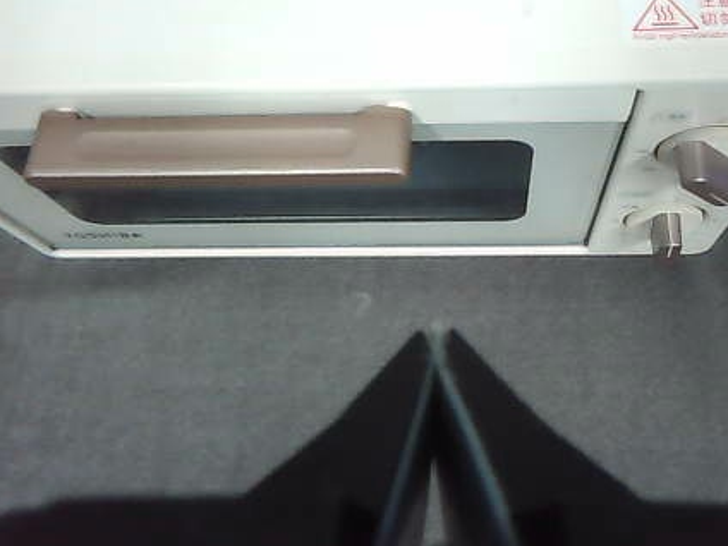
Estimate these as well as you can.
- the handle est. width: 2.4 cm
- the handle observed depth: 26.6 cm
- the knob @ (706,155) range from camera: 29.3 cm
